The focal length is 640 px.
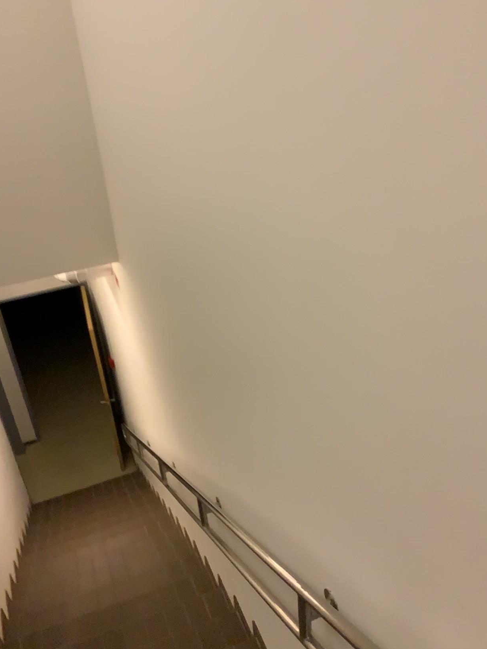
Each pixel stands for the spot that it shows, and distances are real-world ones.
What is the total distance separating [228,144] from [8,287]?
9.17 feet

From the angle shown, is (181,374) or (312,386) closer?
(312,386)

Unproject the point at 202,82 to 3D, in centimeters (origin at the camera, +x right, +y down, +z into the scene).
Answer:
(-10, -60, 156)

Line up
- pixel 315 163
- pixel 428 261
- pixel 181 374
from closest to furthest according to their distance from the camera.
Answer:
pixel 428 261, pixel 315 163, pixel 181 374

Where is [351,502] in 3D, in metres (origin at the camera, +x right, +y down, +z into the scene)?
(0.23, 0.38, 1.34)

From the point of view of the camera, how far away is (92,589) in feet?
12.5

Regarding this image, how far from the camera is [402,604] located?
1229 millimetres

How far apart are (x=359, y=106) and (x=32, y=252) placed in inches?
126

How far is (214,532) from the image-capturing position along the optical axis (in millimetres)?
3027

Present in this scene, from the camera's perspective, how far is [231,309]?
1.84m

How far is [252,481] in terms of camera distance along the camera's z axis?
82.8 inches

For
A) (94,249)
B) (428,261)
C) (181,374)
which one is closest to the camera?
(428,261)

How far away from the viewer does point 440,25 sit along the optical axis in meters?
0.71

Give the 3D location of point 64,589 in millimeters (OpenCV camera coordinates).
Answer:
(-1094, 1623, 3909)

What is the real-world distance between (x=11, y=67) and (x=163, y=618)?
2.90m

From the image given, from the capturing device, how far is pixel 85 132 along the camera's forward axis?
354 cm

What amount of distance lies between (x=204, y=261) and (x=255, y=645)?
5.87 feet

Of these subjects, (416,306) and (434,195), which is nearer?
(434,195)

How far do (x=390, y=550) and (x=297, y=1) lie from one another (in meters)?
0.99

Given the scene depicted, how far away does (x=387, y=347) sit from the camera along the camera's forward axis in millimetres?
1018

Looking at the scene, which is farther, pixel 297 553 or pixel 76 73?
pixel 76 73

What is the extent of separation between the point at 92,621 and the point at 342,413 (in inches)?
107

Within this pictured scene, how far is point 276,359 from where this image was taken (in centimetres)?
156
